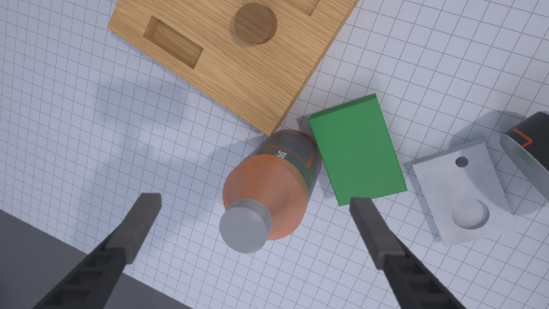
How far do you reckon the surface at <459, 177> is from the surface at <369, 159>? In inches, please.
Approx. 2.9 inches
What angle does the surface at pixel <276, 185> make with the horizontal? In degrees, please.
Approx. 58 degrees
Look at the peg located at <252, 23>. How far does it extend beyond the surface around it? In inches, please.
Approx. 0.7 inches
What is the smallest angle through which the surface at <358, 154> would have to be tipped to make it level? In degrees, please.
Approx. 0 degrees
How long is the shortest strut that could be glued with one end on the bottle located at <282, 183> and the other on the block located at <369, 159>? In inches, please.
Approx. 0.2 inches
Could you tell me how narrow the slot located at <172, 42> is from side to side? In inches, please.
Approx. 0.8 inches
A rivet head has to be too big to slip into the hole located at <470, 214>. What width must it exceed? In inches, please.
Approx. 1.1 inches
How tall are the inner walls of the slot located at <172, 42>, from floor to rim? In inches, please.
Approx. 0.6 inches
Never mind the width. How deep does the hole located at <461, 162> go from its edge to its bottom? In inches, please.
Approx. 0.4 inches
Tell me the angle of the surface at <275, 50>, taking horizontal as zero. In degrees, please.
Approx. 0 degrees
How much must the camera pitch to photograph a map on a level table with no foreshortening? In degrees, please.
Approx. 22 degrees
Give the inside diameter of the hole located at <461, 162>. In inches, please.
Approx. 0.4 inches
